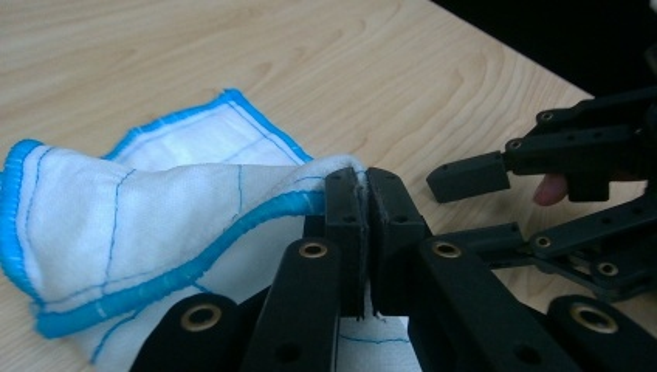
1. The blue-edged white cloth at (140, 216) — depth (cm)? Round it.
approx. 14 cm
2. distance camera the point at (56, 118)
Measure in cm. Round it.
approx. 19 cm
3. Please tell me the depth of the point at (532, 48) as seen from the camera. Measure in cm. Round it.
approx. 37 cm
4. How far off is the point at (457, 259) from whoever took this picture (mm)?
approx. 69 mm
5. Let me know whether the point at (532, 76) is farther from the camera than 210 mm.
yes
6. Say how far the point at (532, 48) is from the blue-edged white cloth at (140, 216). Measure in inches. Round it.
approx. 16 in
